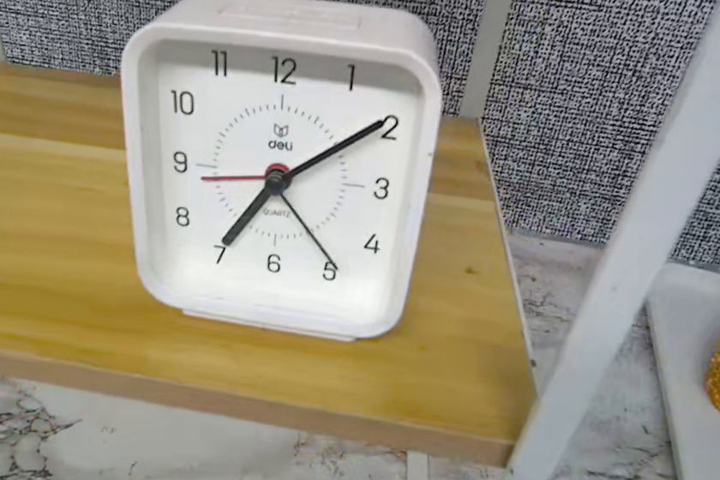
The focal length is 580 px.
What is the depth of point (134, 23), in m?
0.549
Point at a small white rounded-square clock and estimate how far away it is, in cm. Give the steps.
Position in the image: (283, 95)
Edge pixels: (126, 147), (429, 180)
Size in pixels = sqrt((429 - 126)^2 + (180 - 147)^2) = 305 px
Actual size: about 8.4 cm
Depth = focal length * actual size / size in pixels = 580 * 8.4 / 305 = 16.0 cm
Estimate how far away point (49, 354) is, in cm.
18.3
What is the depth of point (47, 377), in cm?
18.5
